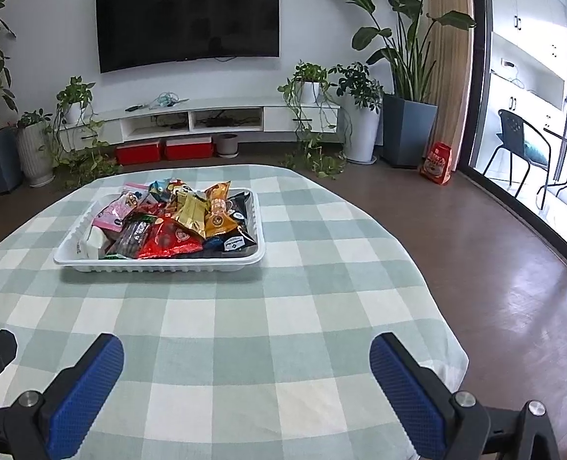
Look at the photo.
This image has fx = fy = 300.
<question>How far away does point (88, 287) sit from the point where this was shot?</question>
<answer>30.4 cm.</answer>
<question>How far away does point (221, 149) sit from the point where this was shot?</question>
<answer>210.8 cm.</answer>
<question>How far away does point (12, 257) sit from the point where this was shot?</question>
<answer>33.3 cm.</answer>
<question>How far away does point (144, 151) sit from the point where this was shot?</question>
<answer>196.9 cm.</answer>
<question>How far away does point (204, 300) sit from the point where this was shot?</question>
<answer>30.7 cm.</answer>
